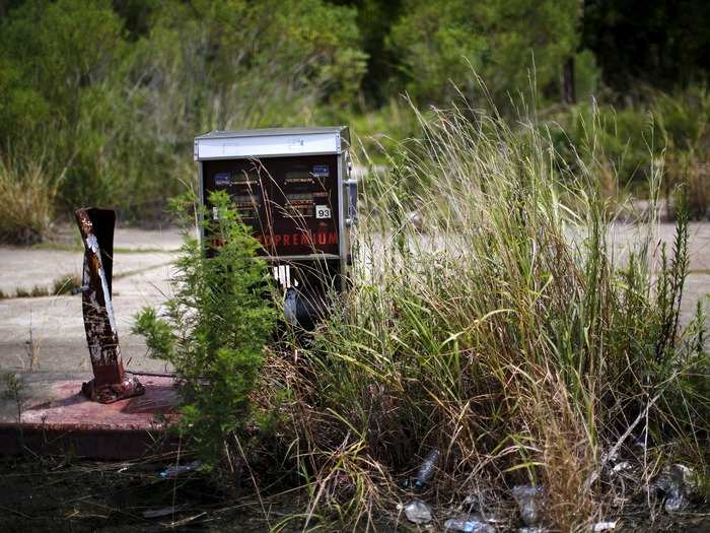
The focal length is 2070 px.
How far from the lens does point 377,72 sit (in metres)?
59.8

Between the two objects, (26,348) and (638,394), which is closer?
(638,394)

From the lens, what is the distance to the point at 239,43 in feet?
98.1

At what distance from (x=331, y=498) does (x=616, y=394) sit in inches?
61.4

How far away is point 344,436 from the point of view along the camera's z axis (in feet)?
31.2

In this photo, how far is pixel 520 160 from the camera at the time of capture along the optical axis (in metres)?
9.77

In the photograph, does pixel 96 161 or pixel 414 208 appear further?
pixel 96 161

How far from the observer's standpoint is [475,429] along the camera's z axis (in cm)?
913

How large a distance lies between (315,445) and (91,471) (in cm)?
129

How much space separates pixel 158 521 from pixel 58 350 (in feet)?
17.3

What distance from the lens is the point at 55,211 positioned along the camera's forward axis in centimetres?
2483

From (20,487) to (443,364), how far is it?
2.14 m

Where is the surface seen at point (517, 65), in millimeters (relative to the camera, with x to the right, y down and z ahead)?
(2648, -3267, 33594)

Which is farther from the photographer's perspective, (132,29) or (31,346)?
(132,29)

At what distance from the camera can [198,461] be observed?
9.83 meters

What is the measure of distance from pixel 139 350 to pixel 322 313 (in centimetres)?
402

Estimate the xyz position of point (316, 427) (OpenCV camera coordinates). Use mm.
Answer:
(-176, 744, 9531)

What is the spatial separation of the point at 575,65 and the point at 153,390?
4606 centimetres

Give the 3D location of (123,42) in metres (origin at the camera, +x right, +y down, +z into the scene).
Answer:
(-3.05, -2.95, 27.20)

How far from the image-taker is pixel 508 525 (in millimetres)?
8336

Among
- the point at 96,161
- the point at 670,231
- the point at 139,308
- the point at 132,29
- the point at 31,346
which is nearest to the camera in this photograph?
the point at 31,346

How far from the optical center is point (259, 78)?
30.1m

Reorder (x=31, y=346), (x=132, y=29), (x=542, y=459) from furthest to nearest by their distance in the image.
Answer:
(x=132, y=29) → (x=31, y=346) → (x=542, y=459)
